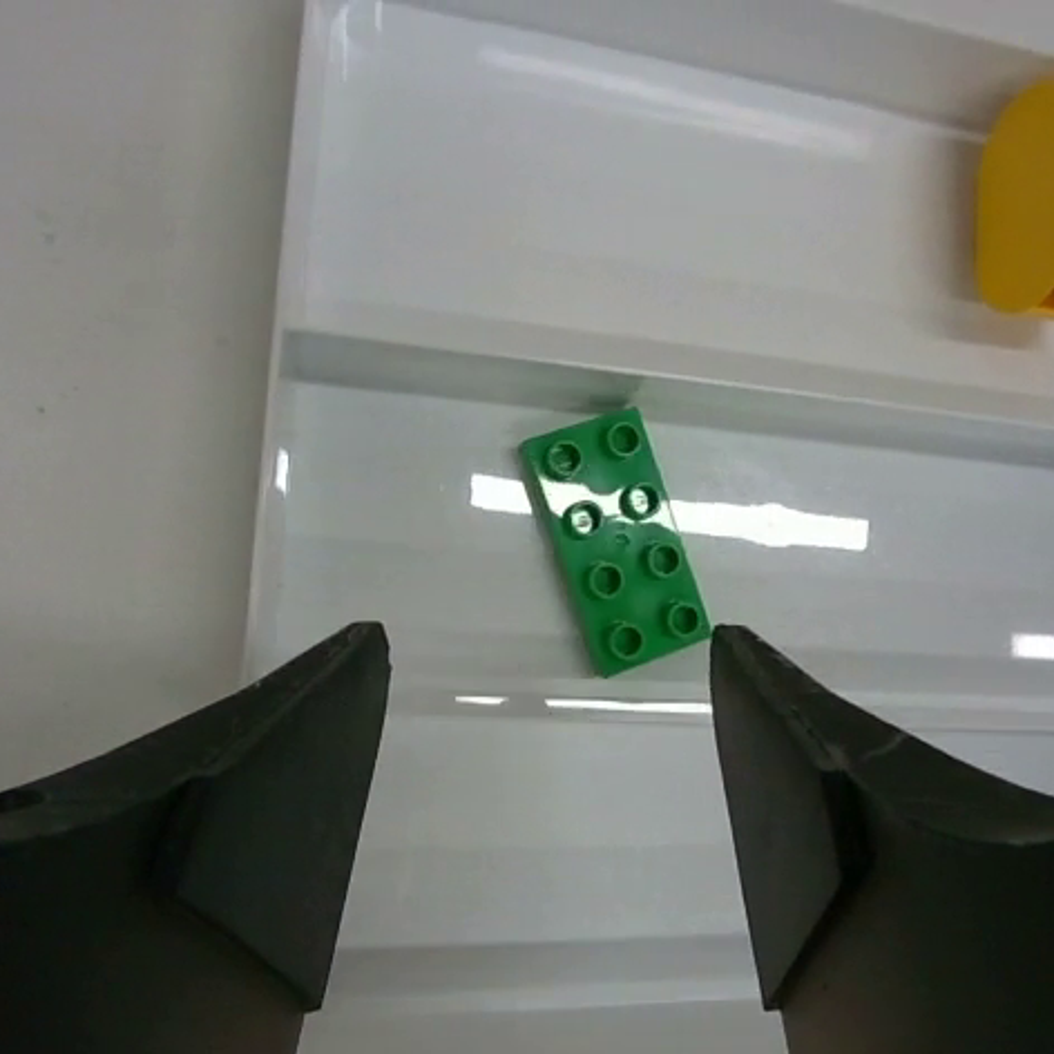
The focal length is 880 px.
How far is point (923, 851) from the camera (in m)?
0.061
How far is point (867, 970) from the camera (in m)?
0.074
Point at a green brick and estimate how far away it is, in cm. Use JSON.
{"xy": [592, 474], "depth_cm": 22.1}
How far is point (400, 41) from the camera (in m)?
0.223
